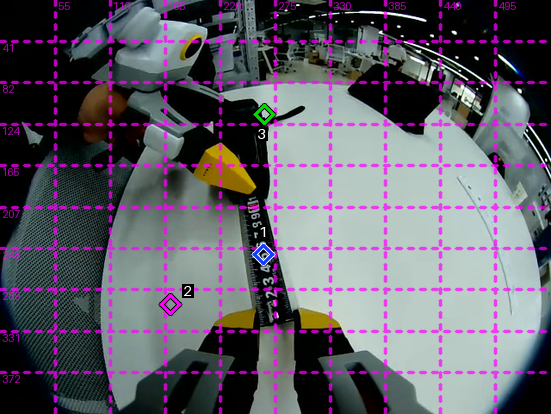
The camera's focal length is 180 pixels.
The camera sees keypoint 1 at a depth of 5 in.
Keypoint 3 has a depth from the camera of 12 in.
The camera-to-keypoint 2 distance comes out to 5 in.
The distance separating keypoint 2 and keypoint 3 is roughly 13 in.
